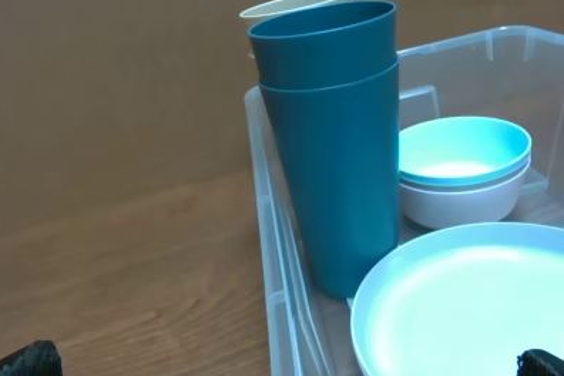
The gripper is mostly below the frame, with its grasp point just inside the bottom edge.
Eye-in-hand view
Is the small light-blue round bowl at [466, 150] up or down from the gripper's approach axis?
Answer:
down
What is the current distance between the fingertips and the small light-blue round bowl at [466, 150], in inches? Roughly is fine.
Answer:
15
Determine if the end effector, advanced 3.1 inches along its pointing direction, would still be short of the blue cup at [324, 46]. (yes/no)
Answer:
Yes
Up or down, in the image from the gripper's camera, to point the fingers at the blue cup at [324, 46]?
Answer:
up
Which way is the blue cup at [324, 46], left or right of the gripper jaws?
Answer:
right
